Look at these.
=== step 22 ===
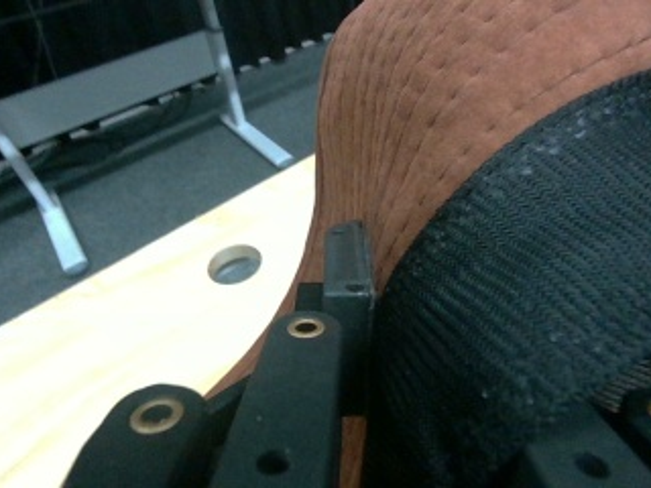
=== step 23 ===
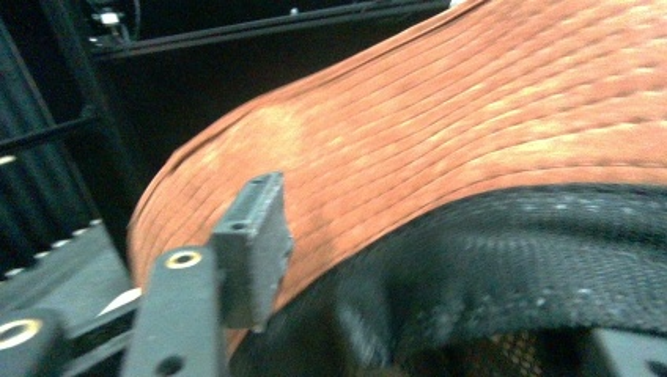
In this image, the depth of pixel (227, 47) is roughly 1118 millimeters.
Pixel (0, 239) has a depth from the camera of 1772 millimeters.
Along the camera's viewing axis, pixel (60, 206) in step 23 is 2046 millimeters out.
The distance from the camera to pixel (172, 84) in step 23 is 1202 millimeters.
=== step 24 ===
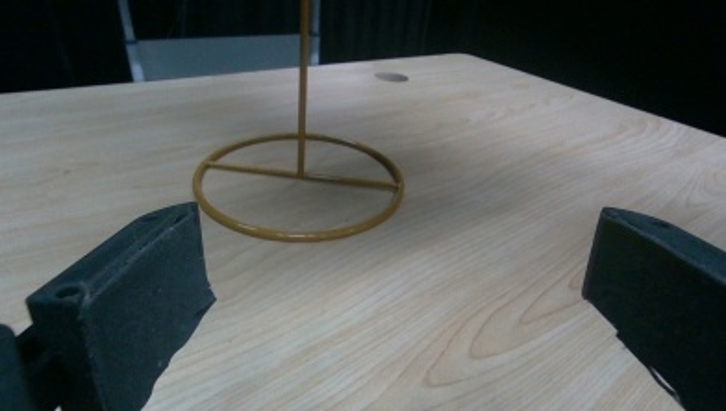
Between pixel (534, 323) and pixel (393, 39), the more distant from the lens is pixel (393, 39).
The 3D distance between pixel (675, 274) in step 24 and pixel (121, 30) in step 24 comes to 1805 millimeters.
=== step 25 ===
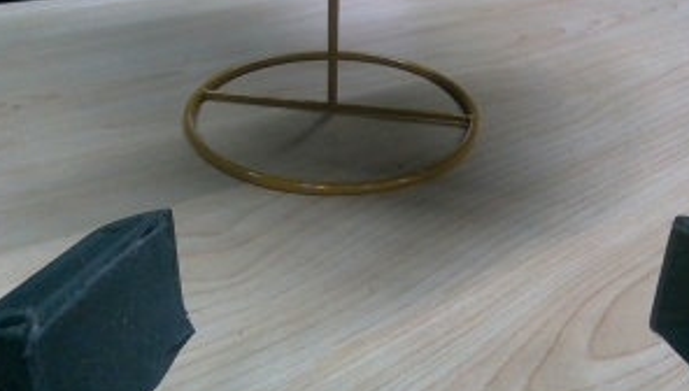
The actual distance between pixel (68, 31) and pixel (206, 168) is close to 228 millimeters.
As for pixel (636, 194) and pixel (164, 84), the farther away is pixel (164, 84).
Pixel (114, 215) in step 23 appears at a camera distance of 1311 millimeters.
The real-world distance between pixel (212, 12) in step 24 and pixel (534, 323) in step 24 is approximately 1982 millimeters.
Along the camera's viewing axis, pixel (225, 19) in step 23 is 1115 millimeters out.
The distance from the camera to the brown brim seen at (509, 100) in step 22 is 78 millimeters.
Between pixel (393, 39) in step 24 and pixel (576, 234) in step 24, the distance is 2533 millimeters.
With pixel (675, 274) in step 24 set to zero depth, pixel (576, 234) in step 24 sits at 216 millimeters.
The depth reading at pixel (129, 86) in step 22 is 1524 millimeters.
